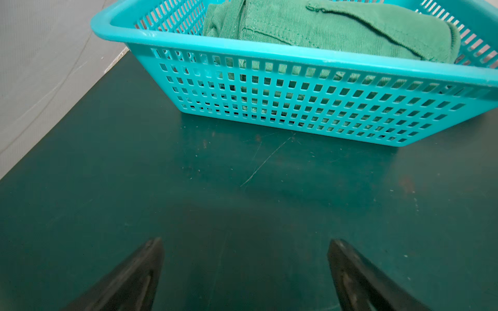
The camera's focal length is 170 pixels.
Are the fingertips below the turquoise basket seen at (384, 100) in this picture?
yes
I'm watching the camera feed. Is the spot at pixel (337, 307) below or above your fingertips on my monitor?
below
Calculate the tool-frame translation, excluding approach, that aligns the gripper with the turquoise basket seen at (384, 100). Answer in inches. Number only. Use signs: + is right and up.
4.3, 2.4
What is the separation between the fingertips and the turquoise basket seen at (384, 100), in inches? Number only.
5.8
